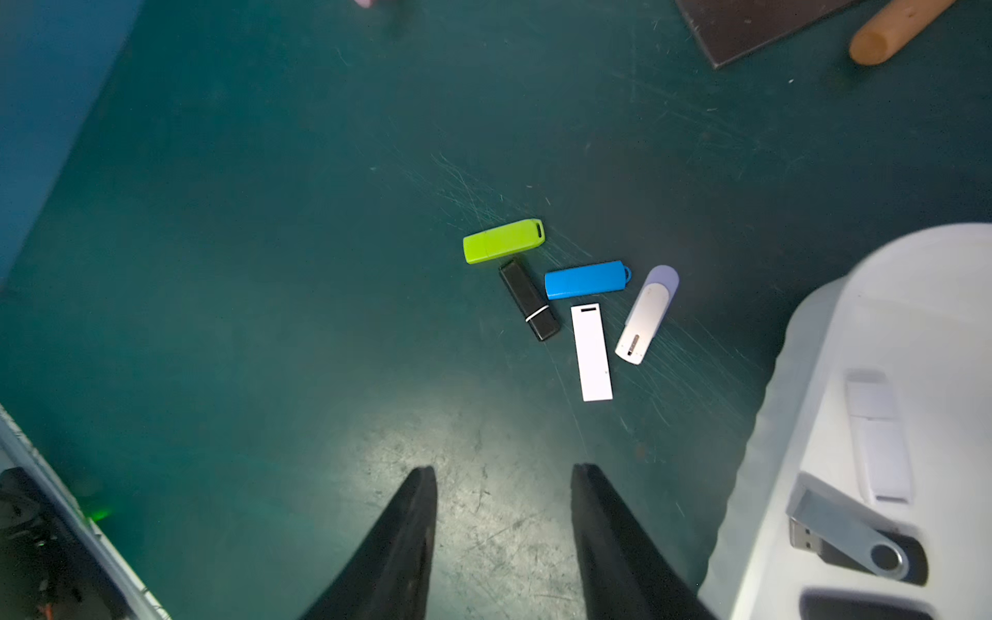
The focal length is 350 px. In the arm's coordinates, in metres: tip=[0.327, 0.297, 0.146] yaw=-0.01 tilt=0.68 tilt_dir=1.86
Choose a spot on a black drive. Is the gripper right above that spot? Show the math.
Black drive: pixel (528, 298)
Where the gripper would land: (545, 421)
Offset right in the image ≈ -0.009 m
Offset up in the image ≈ 0.075 m
Image right, in the arm's axes = (cos(yaw), sin(yaw)) = (cos(-0.01), sin(-0.01)) = (1.000, -0.010)
Image up, in the arm's axes = (-sin(yaw), cos(yaw)) = (0.010, 1.000)
Move = offset right × image right + offset up × image up = -0.009 × (1.000, -0.010) + 0.075 × (0.010, 1.000) = (-0.008, 0.075) m
Target = tip + move = (0.327, 0.297) + (-0.008, 0.075) = (0.319, 0.372) m
Length of the move = √((-0.008)² + 0.075²) = 0.075 m
Lined up (within 0.02 m)? 0.075 ≥ 0.02, so no
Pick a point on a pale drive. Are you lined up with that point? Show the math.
Pale drive: pixel (877, 434)
Where the gripper would land: (545, 421)
Offset right in the image ≈ 0.175 m
Offset up in the image ≈ 0.000 m
Image right, in the arm's axes = (cos(yaw), sin(yaw)) = (cos(-0.01), sin(-0.01)) = (1.000, -0.010)
Image up, in the arm's axes = (-sin(yaw), cos(yaw)) = (0.010, 1.000)
Move = offset right × image right + offset up × image up = 0.175 × (1.000, -0.010) + 0.000 × (0.010, 1.000) = (0.175, -0.002) m
Target = tip + move = (0.327, 0.297) + (0.175, -0.002) = (0.502, 0.295) m
Length of the move = √(0.175² + (-0.002)²) = 0.175 m
Lined up (within 0.02 m)? 0.175 ≥ 0.02, so no
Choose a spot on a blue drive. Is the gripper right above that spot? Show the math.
Blue drive: pixel (587, 279)
Where the gripper would land: (545, 421)
Offset right in the image ≈ 0.030 m
Offset up in the image ≈ 0.085 m
Image right, in the arm's axes = (cos(yaw), sin(yaw)) = (cos(-0.01), sin(-0.01)) = (1.000, -0.010)
Image up, in the arm's axes = (-sin(yaw), cos(yaw)) = (0.010, 1.000)
Move = offset right × image right + offset up × image up = 0.030 × (1.000, -0.010) + 0.085 × (0.010, 1.000) = (0.031, 0.085) m
Target = tip + move = (0.327, 0.297) + (0.031, 0.085) = (0.358, 0.382) m
Length of the move = √(0.031² + 0.085²) = 0.090 m
Lined up (within 0.02 m)? 0.090 ≥ 0.02, so no
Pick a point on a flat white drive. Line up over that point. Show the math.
Flat white drive: pixel (590, 352)
Where the gripper would land: (545, 421)
Offset right in the image ≈ 0.031 m
Offset up in the image ≈ 0.041 m
Image right, in the arm's axes = (cos(yaw), sin(yaw)) = (cos(-0.01), sin(-0.01)) = (1.000, -0.010)
Image up, in the arm's axes = (-sin(yaw), cos(yaw)) = (0.010, 1.000)
Move = offset right × image right + offset up × image up = 0.031 × (1.000, -0.010) + 0.041 × (0.010, 1.000) = (0.031, 0.041) m
Target = tip + move = (0.327, 0.297) + (0.031, 0.041) = (0.358, 0.338) m
Length of the move = √(0.031² + 0.041²) = 0.051 m
Lined up to begin with (within 0.02 m)? 0.051 ≥ 0.02, so no
